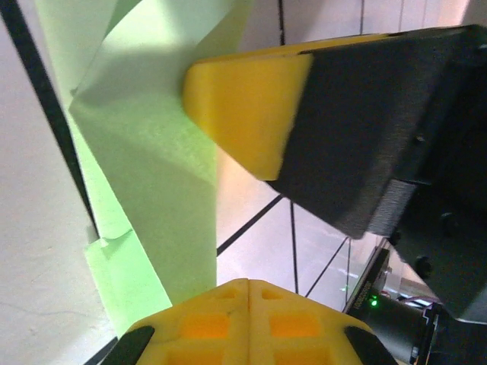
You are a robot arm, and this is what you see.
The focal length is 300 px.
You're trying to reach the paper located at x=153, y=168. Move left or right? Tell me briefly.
left
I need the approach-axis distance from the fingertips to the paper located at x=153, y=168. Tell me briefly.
Roughly 0.013 m.
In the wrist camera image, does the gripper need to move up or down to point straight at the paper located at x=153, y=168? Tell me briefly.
Up, in its own frame.
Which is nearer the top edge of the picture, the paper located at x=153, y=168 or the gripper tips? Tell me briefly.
The paper located at x=153, y=168 is nearer the top of the picture than the gripper tips.
